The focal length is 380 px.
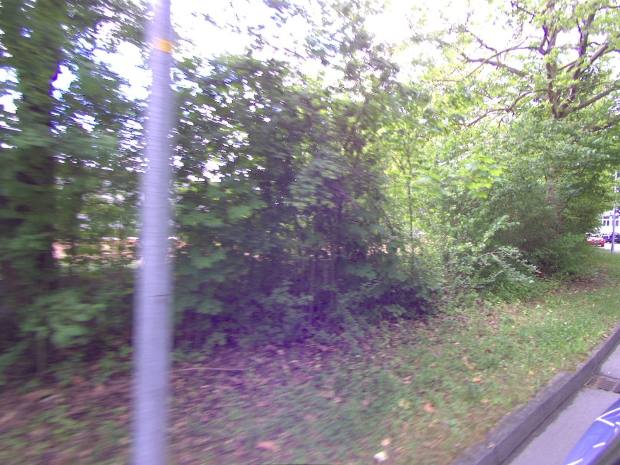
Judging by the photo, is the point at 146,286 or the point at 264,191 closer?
the point at 264,191

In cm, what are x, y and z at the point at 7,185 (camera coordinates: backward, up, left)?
(-244, 30, 196)

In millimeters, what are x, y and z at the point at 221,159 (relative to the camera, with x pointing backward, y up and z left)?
(-4070, 751, 947)

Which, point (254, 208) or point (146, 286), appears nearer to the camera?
point (254, 208)

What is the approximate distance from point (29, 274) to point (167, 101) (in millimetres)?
2567

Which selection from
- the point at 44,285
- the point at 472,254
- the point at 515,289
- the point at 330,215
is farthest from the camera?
the point at 515,289

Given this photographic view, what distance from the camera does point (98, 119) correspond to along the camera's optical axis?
116 inches

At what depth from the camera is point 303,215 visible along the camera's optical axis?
494 centimetres

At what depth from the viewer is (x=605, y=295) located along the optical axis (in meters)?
8.34

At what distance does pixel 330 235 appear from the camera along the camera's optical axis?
4590 mm

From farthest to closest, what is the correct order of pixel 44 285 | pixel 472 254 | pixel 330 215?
pixel 472 254, pixel 330 215, pixel 44 285

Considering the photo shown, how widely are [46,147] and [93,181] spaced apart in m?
0.61

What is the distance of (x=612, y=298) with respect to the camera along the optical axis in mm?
7849

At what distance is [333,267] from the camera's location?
4624mm

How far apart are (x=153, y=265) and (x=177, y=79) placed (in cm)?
218

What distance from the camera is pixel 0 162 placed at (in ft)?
7.89

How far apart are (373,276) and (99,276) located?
316 cm

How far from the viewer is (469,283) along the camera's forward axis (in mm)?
6955

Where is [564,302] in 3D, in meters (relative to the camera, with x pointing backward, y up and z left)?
(-6.96, -1.19, -4.51)

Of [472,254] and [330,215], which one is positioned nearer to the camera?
[330,215]

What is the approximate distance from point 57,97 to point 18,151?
59cm

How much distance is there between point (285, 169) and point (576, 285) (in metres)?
9.06

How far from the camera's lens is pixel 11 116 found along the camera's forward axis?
2267 mm
